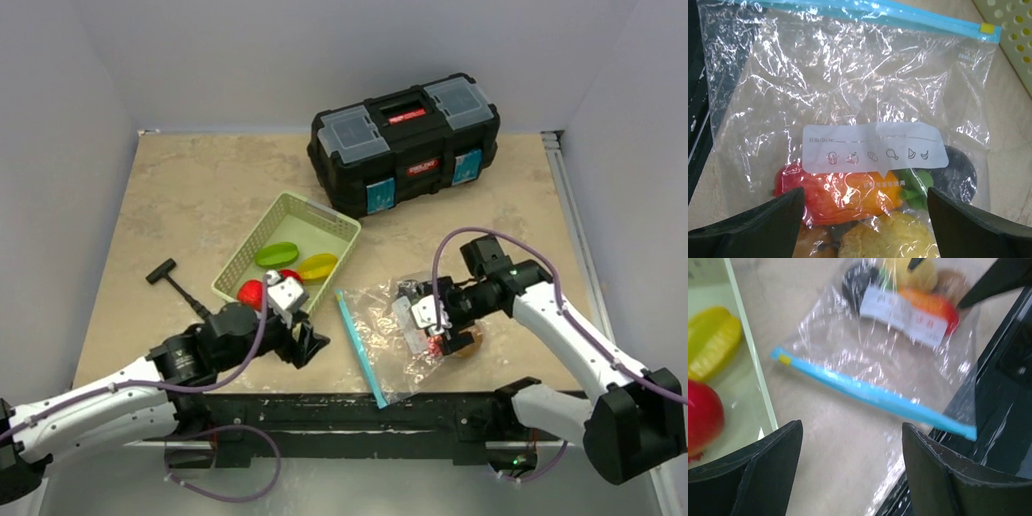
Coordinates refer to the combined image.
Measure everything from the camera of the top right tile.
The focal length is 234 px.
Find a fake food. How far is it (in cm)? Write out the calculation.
Pixel: (844, 197)
Endpoints: (773, 191), (901, 203)
Size in the image = sqrt((901 - 773)^2 + (203 - 191)^2) = 129 px
Actual size ≈ 10.1 cm
Distance = focal length * actual size / size in the image = 234 * 10.1 / 129 = 18.3 cm
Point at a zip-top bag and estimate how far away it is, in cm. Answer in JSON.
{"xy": [851, 86], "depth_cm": 23.0}
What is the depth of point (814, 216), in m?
0.172
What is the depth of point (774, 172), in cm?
21.5
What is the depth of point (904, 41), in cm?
24.1
